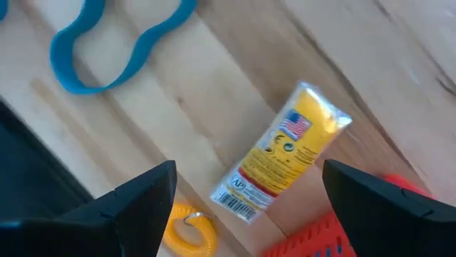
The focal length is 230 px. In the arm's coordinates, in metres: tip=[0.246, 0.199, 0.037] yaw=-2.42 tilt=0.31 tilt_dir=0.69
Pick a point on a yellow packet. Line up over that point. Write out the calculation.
Yellow packet: at (280, 155)
Going straight down, the gripper lands at: (264, 147)
Error right in the image ≈ 0.009 m
Error up in the image ≈ -0.003 m
Image right, in the arm's axes = (cos(yaw), sin(yaw)) = (cos(-2.42), sin(-2.42)) = (-0.751, -0.661)
Image up, in the arm's axes = (-sin(yaw), cos(yaw)) = (0.661, -0.751)
Move = error right · image right + error up · image up = 0.009 · (-0.751, -0.661) + (-0.003) · (0.661, -0.751) = (-0.009, -0.004) m
Goal = tip + move = (0.246, 0.199) + (-0.009, -0.004) = (0.237, 0.195) m
Distance to move = √((-0.009)² + (-0.004)²) = 0.010 m
Lined up before the move (within 0.02 m)? 0.010 < 0.02, so yes
